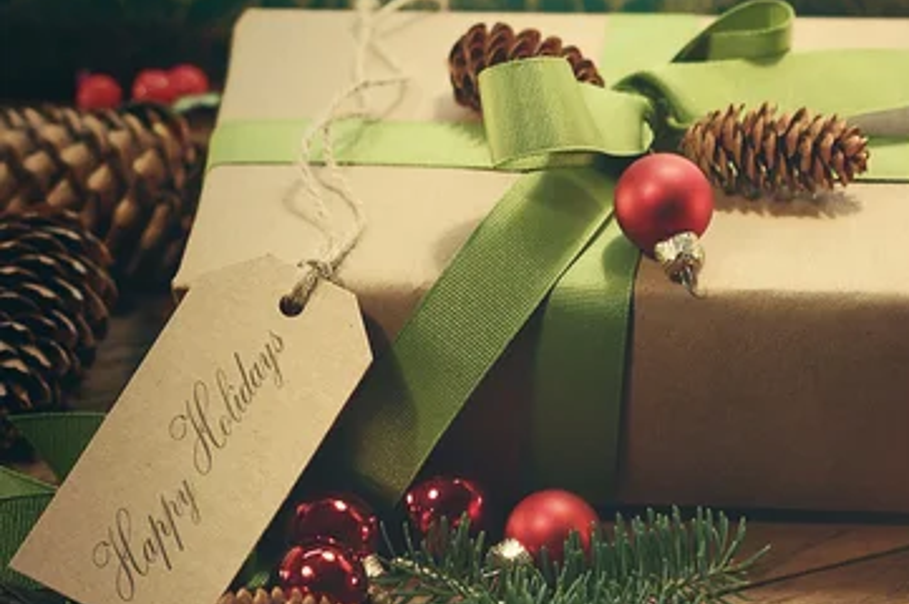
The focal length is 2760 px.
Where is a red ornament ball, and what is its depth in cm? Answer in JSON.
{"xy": [663, 200], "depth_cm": 62.8}
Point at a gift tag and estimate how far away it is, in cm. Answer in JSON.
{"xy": [200, 449], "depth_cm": 62.7}
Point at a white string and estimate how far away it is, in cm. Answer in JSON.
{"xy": [353, 104], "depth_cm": 70.8}
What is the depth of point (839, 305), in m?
0.633
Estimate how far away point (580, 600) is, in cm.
61.7
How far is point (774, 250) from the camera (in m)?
0.645
